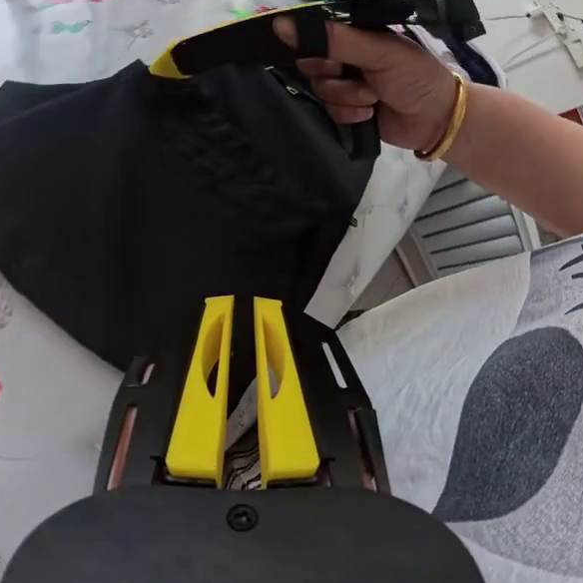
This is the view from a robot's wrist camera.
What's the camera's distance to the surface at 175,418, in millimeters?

Around 66 millimeters.

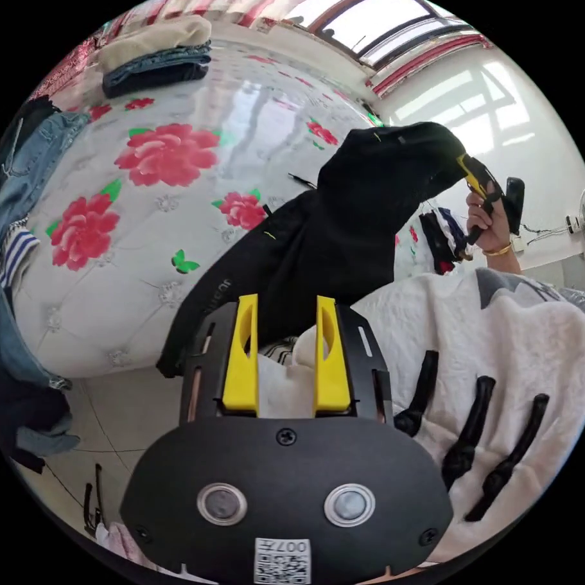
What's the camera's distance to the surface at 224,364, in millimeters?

Around 71 millimeters.

